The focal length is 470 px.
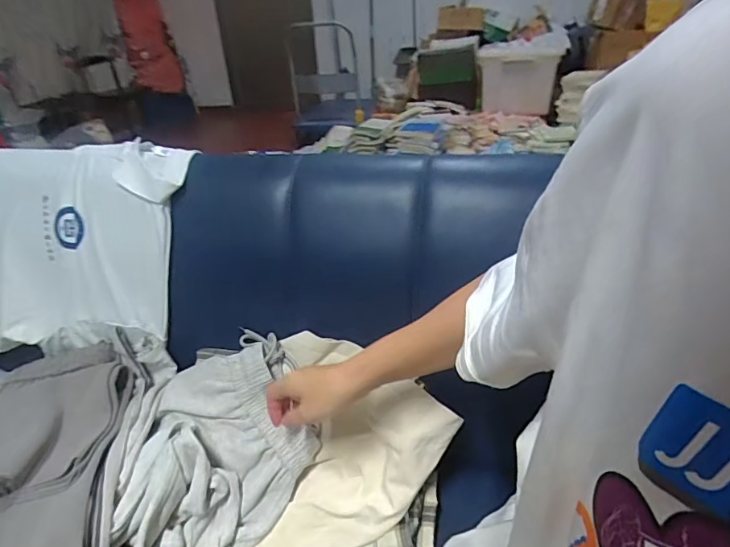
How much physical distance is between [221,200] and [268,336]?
0.704 ft

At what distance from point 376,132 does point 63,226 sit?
7.672ft

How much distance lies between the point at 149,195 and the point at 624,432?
0.649 m

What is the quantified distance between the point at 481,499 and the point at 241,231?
1.717 feet

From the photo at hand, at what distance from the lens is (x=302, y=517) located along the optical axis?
0.587 m

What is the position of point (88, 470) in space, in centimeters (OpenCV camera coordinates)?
(-34.4, 24.5, 57.5)

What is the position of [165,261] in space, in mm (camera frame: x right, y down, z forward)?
(-295, -18, 685)

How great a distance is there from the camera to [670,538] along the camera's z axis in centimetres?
20.3

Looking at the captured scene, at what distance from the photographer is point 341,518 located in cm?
58.0

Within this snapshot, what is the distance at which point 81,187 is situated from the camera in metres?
0.701

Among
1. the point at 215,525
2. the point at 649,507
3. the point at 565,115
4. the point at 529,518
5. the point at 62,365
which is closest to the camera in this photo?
the point at 649,507

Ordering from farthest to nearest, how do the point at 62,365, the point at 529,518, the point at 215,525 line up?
1. the point at 62,365
2. the point at 215,525
3. the point at 529,518

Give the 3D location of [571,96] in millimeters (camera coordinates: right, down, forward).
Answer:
(1050, -904, 2452)

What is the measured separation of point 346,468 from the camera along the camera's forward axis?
2.041 ft

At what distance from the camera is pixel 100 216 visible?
2.306ft

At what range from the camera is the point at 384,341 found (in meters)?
0.485

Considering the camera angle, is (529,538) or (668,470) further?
(529,538)

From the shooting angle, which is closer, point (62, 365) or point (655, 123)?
point (655, 123)

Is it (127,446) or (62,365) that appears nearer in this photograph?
(127,446)

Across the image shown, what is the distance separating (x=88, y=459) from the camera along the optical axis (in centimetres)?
58.3

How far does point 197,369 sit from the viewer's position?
2.200 ft

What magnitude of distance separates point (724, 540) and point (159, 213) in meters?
0.676

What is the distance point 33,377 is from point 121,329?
160 millimetres
